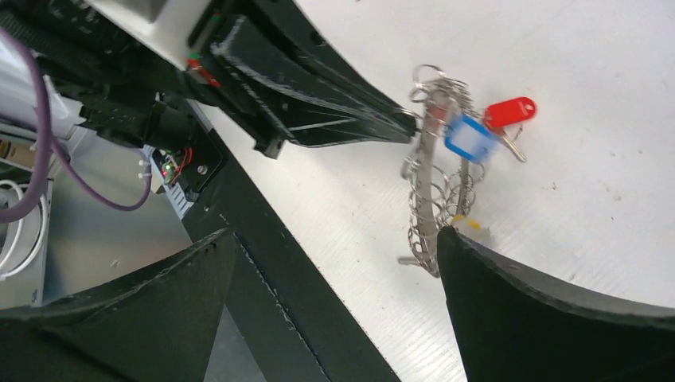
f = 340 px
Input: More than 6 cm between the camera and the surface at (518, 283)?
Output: Yes.
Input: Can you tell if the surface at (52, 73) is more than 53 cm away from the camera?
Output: No.
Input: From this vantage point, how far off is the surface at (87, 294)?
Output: About 7.9 cm.
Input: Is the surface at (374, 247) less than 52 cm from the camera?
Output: Yes.
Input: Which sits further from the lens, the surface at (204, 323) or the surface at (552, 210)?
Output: The surface at (552, 210).
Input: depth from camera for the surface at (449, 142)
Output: About 19.0 cm.
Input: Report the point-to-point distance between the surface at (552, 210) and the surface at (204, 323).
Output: About 27.4 cm.
